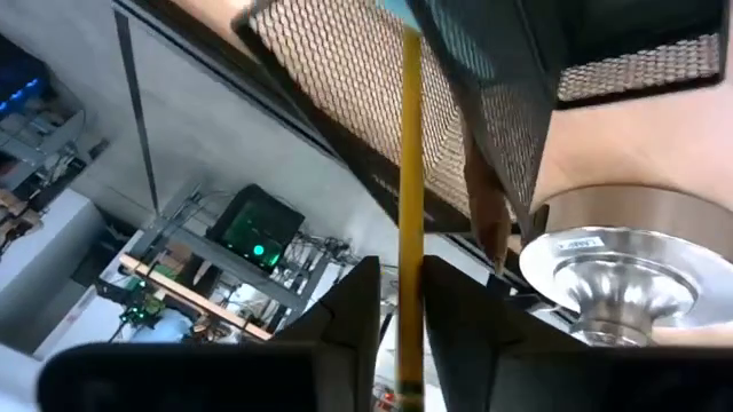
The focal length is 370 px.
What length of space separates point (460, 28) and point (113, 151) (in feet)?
13.14

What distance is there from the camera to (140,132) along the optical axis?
9.004 ft

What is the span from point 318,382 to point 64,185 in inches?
150.54

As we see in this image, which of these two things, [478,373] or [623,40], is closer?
[478,373]

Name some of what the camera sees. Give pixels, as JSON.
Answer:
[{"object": "thin yellow pencil", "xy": [411, 195]}]

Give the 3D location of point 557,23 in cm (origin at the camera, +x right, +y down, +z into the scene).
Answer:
(7.8, -7.7, 15.3)

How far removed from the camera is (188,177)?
3.09 meters

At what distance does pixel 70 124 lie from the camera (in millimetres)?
2771

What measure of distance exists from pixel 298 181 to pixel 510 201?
2276mm

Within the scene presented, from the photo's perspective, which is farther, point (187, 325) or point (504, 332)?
point (187, 325)

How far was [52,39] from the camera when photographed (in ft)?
7.05

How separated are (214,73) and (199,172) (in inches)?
113.72

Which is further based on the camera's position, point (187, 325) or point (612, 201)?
point (187, 325)

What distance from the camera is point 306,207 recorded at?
102.69 inches

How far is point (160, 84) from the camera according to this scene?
80.84 inches

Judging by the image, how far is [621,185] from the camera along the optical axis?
22.2cm

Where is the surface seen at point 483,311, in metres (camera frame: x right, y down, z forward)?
(0.022, 0.019, 0.070)

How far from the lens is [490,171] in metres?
0.11
